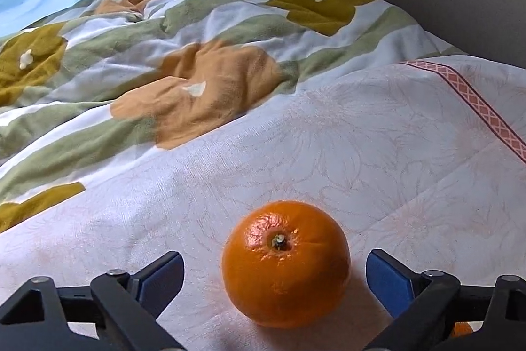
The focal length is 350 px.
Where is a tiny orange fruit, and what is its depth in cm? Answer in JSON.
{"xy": [286, 261], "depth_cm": 13.9}
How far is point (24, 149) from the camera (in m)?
0.505
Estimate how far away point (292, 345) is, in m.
0.155
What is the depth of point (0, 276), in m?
0.180
